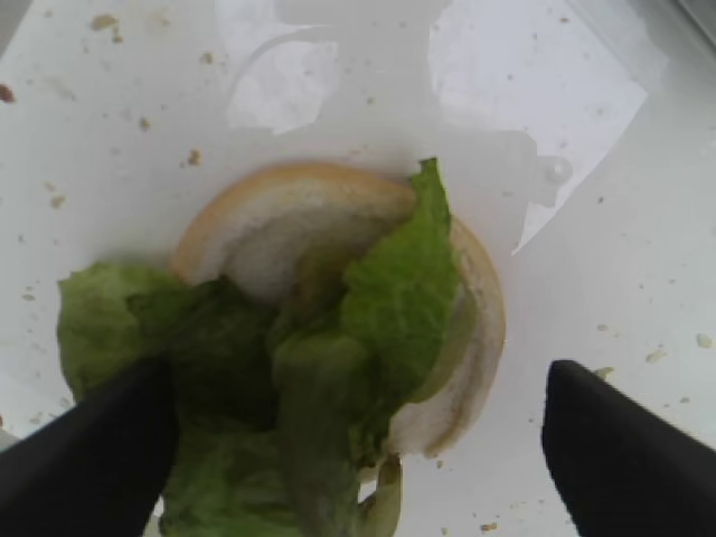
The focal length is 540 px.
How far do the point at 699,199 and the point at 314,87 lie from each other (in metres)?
0.10

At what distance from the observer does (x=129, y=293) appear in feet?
0.42

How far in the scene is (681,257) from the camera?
0.472ft

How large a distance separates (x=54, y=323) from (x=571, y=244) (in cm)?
14.5

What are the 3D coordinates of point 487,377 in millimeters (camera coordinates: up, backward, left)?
(-34, -147, -34)

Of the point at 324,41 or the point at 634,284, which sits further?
the point at 634,284

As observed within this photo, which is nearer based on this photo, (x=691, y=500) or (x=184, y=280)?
(x=691, y=500)

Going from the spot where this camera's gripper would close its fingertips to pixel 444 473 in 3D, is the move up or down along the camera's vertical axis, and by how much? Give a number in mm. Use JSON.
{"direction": "down", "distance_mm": 39}

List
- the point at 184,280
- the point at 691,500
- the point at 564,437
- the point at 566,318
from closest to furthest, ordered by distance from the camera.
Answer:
the point at 691,500
the point at 564,437
the point at 184,280
the point at 566,318

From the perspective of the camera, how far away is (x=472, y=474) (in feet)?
0.58

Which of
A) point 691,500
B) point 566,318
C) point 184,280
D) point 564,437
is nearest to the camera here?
point 691,500

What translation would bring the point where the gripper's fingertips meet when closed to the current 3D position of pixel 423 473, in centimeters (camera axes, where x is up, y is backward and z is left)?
(-3.9, -5.9, -2.0)

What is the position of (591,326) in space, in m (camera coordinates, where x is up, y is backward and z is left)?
(-0.021, -0.153, -0.064)

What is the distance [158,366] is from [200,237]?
32 mm

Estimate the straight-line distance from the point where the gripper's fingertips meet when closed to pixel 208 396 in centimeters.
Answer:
3.5

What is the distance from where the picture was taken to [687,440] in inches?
3.36

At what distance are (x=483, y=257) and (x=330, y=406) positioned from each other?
0.06 metres

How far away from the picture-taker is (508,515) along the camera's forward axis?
185mm

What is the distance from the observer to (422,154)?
0.13 metres

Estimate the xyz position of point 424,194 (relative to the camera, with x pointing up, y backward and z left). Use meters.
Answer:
(0.012, -0.117, -0.014)

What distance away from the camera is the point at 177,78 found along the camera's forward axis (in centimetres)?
12.8

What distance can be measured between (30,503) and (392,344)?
65mm

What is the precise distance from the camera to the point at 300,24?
0.12m

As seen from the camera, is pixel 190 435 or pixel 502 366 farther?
pixel 502 366

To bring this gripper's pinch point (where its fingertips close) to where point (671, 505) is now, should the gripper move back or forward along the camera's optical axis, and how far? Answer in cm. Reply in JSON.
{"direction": "back", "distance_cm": 4.5}

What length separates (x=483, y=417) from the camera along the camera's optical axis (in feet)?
0.55

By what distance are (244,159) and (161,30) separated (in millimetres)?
33
